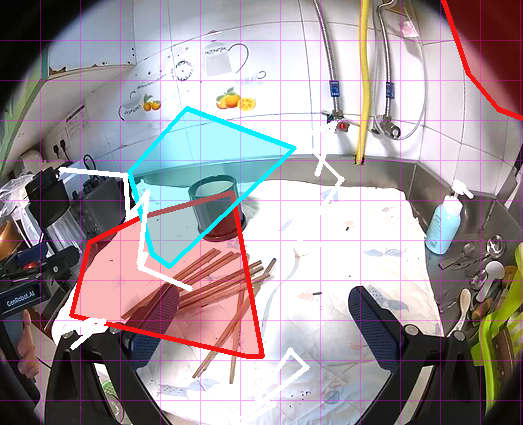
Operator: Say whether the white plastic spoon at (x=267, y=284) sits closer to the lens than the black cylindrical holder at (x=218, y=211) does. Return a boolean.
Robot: True
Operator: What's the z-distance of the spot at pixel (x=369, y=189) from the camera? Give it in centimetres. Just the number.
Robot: 46.3
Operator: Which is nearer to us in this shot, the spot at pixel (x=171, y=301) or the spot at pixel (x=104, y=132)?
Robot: spot at pixel (x=171, y=301)
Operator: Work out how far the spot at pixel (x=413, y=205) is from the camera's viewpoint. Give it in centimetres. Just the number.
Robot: 45.7
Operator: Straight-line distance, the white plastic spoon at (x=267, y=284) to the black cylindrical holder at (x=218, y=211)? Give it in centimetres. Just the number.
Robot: 16.9
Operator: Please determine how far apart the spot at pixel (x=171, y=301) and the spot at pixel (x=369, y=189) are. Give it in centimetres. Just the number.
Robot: 51.0
